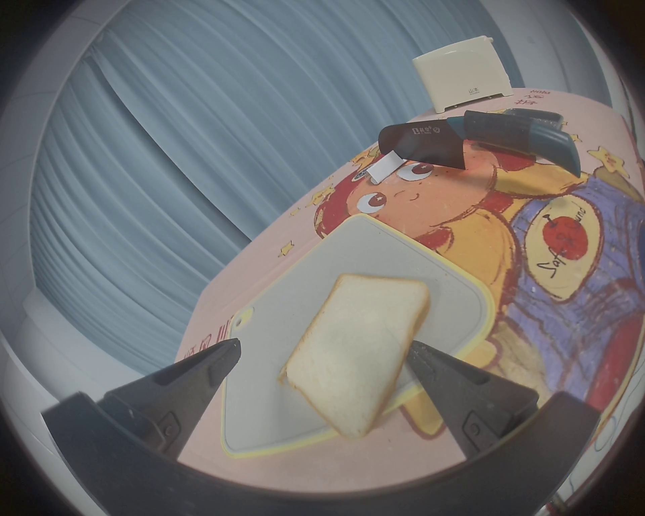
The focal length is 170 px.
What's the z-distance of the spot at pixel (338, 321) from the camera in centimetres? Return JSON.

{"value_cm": 12.1}

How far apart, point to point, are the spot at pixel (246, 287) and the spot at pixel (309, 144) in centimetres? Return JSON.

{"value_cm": 82.3}

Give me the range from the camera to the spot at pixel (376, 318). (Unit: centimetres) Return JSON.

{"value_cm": 10.6}

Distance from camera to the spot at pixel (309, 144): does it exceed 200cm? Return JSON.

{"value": false}

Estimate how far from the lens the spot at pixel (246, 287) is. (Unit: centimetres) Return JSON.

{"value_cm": 30.4}

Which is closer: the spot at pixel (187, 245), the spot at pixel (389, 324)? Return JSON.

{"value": "spot at pixel (389, 324)"}

